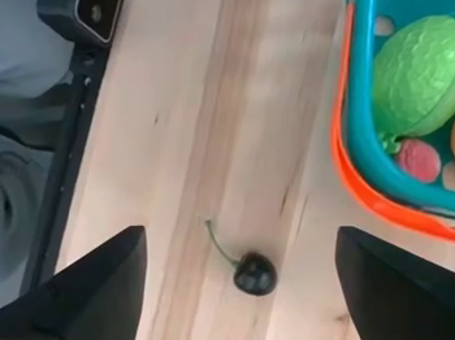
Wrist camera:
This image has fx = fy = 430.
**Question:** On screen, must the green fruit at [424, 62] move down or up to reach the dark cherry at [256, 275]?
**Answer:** down

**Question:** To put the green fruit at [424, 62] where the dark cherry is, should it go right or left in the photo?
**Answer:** left

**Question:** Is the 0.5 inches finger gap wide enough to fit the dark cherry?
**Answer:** nope

